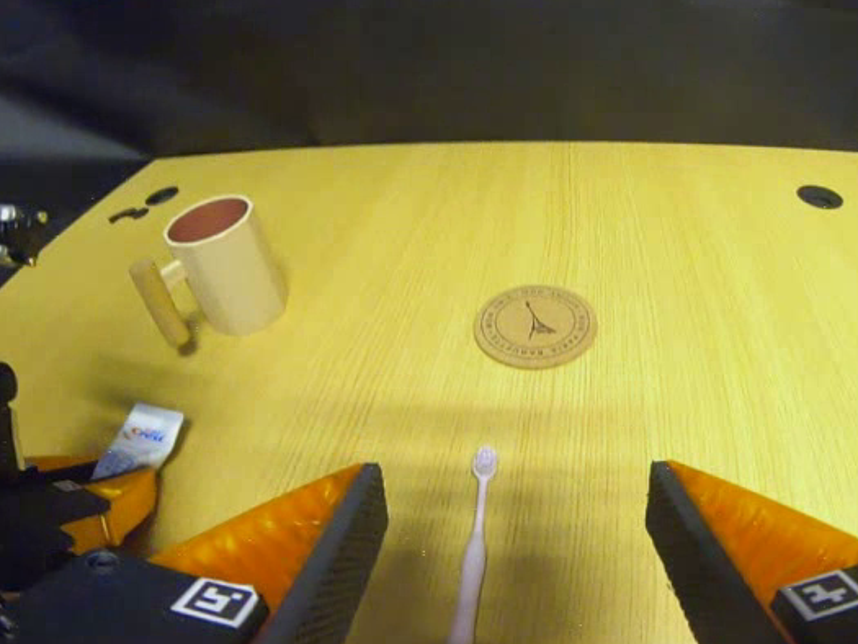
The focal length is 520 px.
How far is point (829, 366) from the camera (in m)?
0.315
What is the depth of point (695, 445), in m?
0.279
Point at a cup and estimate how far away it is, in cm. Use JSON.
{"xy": [224, 265], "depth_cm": 34.6}
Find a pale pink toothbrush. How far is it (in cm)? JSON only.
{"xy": [468, 574], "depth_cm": 21.7}
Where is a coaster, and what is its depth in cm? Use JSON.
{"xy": [533, 327], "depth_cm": 38.0}
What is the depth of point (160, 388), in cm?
33.2
